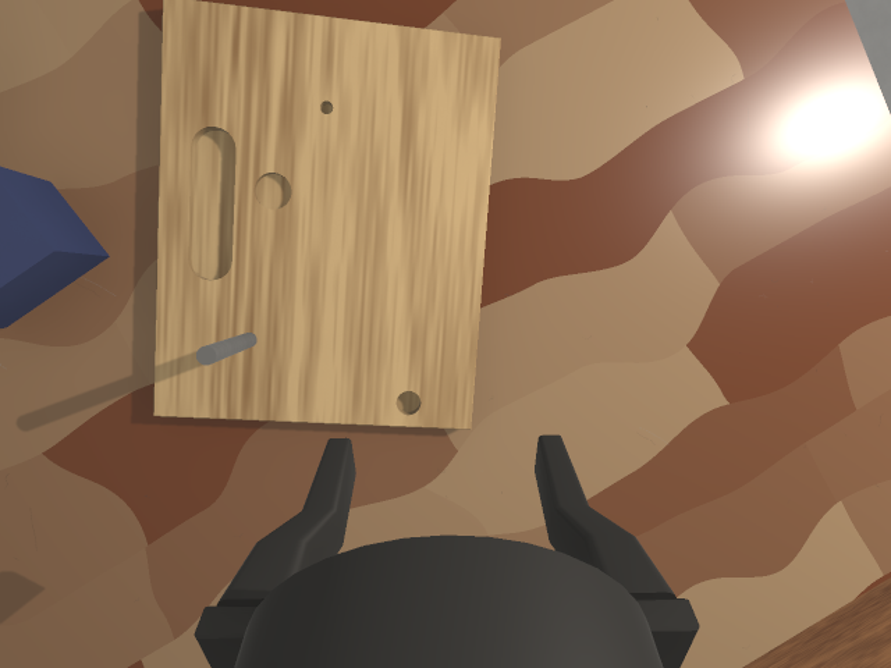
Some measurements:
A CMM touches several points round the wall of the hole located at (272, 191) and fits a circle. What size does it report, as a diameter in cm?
1.8
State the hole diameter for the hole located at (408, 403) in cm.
1.3
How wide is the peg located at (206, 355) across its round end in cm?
0.8
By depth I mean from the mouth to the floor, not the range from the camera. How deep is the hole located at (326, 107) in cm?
0.5
